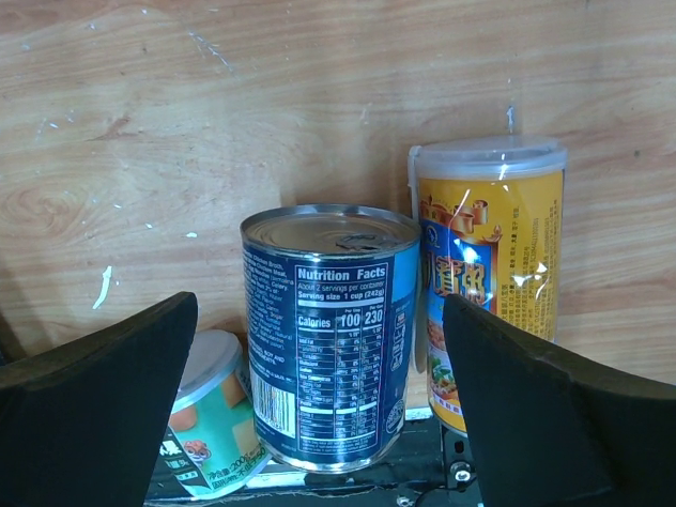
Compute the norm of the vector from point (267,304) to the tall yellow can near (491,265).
9.9 centimetres
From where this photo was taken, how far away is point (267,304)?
17.5 centimetres
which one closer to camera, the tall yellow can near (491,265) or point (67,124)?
The tall yellow can near (491,265)
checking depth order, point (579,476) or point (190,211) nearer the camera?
Point (579,476)
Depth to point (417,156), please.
20.1 centimetres
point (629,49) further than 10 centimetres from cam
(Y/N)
Y
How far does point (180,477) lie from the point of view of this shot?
22.7 centimetres
